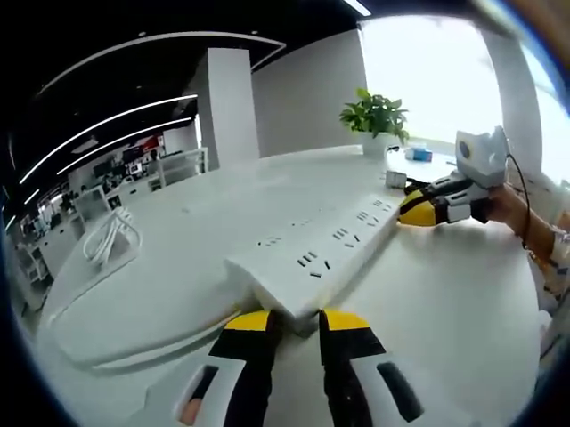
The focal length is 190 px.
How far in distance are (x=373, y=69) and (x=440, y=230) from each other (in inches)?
97.26

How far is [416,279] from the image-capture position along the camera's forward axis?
0.447 feet

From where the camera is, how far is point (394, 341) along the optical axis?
92 millimetres

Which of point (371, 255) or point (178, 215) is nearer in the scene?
point (371, 255)

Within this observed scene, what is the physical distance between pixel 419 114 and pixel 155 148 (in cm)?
545.4

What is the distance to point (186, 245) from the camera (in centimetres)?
21.6

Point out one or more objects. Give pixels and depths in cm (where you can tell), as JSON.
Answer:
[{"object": "potted plant", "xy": [375, 119], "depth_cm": 73.5}, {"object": "white power strip", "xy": [321, 253], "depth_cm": 13.5}, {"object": "pale round counter", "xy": [446, 319]}]

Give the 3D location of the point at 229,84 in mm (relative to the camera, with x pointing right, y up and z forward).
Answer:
(-923, 2004, 2094)

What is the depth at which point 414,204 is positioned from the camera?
0.204 metres

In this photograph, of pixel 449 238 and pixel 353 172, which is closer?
pixel 449 238

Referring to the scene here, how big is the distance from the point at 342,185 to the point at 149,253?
378 mm

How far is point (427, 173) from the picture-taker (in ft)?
1.662

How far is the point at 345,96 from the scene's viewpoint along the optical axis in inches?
80.07

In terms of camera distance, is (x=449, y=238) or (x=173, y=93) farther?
(x=173, y=93)

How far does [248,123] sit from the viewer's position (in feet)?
8.376

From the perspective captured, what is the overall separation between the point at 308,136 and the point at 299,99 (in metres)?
0.651

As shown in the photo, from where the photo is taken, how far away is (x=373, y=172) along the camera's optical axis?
49.8 centimetres

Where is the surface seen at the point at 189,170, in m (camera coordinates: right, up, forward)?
(-0.864, 0.426, 1.364)
